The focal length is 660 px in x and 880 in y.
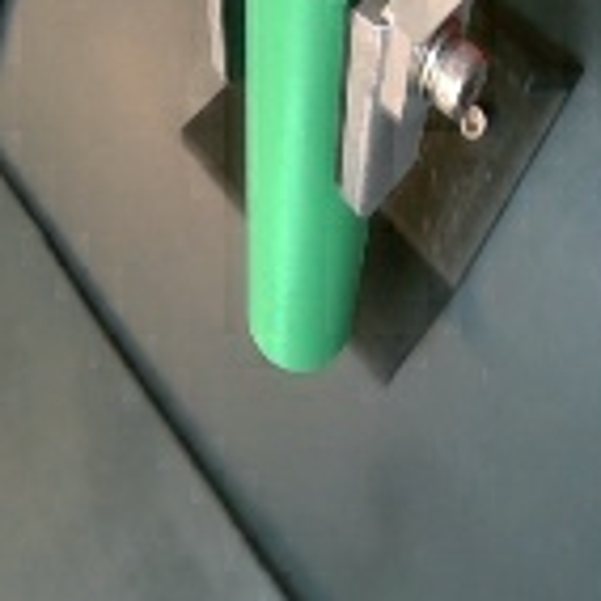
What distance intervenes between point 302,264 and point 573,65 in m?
0.130

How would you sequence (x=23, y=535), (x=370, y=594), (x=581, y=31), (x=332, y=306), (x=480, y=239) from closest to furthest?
(x=332, y=306), (x=581, y=31), (x=480, y=239), (x=370, y=594), (x=23, y=535)

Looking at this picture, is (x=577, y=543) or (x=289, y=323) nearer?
(x=289, y=323)

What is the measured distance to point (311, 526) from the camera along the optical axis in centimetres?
32.9

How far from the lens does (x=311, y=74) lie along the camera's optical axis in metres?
0.122

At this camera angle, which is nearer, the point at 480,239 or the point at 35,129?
the point at 480,239

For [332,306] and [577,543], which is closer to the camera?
[332,306]

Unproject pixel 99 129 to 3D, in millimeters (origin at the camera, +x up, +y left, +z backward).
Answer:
(72, 112, -360)

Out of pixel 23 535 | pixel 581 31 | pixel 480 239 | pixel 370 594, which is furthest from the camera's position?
pixel 23 535

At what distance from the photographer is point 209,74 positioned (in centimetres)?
31.5

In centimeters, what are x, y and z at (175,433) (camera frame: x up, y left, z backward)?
(-5.3, 6.7, -35.9)

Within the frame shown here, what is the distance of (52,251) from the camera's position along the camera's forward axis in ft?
1.283

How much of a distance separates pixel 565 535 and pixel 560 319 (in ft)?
0.212

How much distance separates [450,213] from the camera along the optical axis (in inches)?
10.17

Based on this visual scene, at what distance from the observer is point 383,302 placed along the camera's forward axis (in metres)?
0.260

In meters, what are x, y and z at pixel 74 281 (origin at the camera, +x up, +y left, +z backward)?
(0.009, 0.135, -0.389)

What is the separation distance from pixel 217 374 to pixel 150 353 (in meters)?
0.048

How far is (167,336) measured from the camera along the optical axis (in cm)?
35.9

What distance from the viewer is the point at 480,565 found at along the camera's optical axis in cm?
28.5

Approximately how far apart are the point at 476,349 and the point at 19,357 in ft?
0.824

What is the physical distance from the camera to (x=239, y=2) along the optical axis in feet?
0.452

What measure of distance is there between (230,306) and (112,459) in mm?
92

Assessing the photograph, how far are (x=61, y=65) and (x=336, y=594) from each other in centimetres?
26.2
